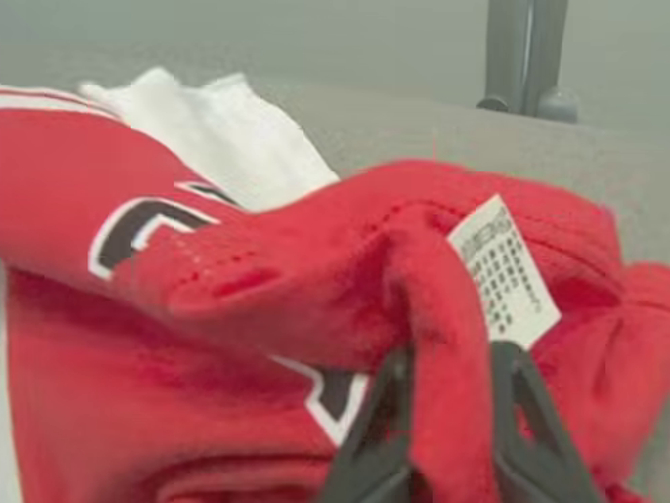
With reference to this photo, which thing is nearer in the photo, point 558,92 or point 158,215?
point 158,215

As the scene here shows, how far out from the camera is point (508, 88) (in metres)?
0.651

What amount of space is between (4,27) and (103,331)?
86.4 cm

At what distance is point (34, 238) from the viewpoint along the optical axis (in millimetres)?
148

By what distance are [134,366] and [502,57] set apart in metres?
0.570

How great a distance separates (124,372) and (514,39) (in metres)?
0.566

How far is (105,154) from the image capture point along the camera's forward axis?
0.530 feet

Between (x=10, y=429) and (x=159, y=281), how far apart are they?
6.6 cm

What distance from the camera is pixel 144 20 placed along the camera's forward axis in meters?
0.792

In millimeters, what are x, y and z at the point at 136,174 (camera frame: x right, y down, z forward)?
(-42, -16, 154)

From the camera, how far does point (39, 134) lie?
0.559 ft

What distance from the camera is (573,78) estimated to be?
0.622 m

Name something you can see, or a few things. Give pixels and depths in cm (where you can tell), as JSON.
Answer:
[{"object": "white care label", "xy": [504, 271]}, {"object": "garment", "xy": [109, 271], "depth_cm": 13.3}]

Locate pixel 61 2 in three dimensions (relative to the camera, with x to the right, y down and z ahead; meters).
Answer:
(-0.309, -0.284, 0.833)

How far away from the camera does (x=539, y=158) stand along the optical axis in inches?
11.89

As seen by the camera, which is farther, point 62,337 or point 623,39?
point 623,39

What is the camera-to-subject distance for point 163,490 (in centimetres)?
12.9
